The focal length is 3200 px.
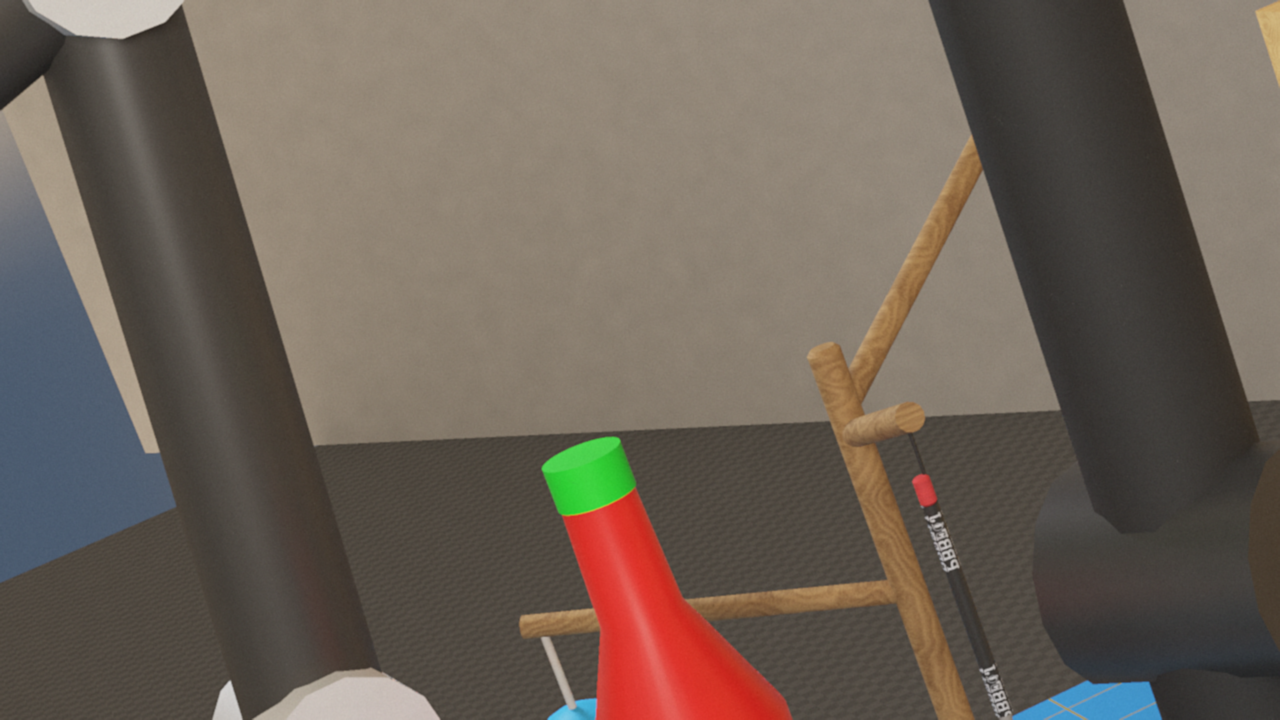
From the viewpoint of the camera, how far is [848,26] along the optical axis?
4.440 m

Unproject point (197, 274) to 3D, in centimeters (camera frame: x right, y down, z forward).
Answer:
(-17.0, -3.3, 122.7)

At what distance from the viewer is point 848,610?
397.9cm

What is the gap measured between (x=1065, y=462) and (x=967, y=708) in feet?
9.400

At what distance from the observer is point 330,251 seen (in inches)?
220.48

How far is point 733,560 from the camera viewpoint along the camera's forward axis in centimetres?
434.0

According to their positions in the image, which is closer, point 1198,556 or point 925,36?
point 1198,556

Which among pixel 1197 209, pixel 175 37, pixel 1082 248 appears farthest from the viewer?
pixel 1197 209

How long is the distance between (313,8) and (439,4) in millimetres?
337

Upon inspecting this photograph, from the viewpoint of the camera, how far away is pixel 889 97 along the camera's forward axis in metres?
4.441

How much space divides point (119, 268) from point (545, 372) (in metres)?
4.064

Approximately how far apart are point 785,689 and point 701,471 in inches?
41.28

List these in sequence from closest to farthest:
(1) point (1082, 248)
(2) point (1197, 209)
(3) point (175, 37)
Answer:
(1) point (1082, 248) → (3) point (175, 37) → (2) point (1197, 209)

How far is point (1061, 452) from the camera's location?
14.031 ft

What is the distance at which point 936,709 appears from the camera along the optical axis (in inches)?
54.99

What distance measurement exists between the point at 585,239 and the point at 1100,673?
12.759 feet

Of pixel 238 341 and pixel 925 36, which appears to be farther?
pixel 925 36

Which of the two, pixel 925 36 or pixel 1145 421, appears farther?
pixel 925 36

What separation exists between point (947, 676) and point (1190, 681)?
8.95 inches

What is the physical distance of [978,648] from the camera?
1.303 meters

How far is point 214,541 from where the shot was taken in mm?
1250

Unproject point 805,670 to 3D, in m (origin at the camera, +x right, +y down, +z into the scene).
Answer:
(0.198, 0.371, 3.829)

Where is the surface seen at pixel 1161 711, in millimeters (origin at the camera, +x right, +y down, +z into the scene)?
(196, 132, 1201)
